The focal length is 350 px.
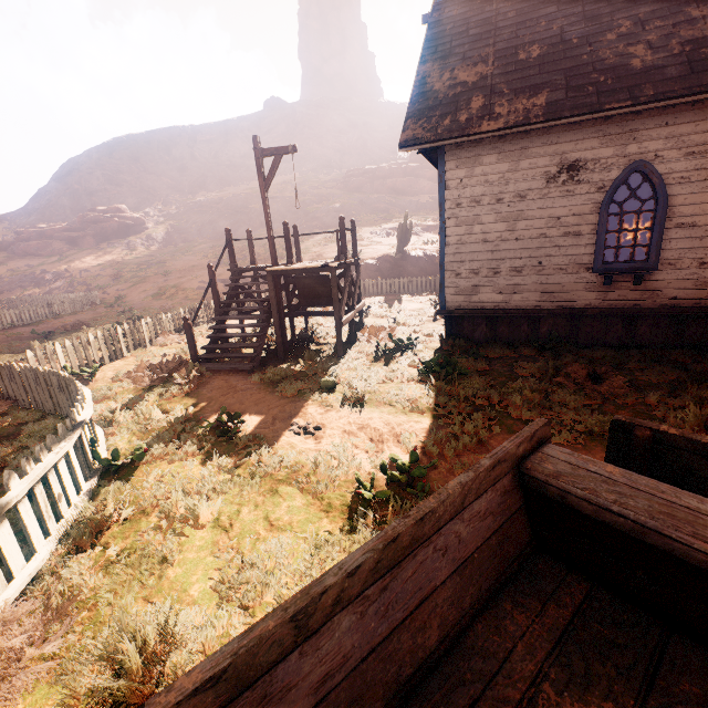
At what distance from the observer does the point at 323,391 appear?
7.23 metres

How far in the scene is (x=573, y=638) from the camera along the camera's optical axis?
164 cm

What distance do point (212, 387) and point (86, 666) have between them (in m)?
5.60

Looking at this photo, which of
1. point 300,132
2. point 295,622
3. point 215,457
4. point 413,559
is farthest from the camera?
point 300,132

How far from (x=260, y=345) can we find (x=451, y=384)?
487 centimetres

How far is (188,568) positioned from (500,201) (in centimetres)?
905

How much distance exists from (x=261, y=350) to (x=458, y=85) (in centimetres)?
825

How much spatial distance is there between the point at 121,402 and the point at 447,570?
25.8 ft

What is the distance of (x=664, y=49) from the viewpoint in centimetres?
712

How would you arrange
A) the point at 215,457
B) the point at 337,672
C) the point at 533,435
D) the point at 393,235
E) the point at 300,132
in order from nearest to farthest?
the point at 337,672 → the point at 533,435 → the point at 215,457 → the point at 393,235 → the point at 300,132

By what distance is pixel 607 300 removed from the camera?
817 cm

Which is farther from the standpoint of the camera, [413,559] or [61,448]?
[61,448]

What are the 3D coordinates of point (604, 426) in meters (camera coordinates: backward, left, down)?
(-4.97, -3.52, 1.02)

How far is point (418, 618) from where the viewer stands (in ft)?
5.12

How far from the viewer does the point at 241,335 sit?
9.11m

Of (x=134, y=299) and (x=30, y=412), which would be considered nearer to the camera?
(x=30, y=412)

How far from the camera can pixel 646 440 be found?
89.0 inches

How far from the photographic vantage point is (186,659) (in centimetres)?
250

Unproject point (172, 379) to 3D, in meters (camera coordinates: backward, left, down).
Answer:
(-8.02, 4.12, 0.59)

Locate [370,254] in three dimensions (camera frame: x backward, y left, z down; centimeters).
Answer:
(-2517, -114, -704)

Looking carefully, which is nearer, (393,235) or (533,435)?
(533,435)

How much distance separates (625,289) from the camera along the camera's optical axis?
26.2 feet

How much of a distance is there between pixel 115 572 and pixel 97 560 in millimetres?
438
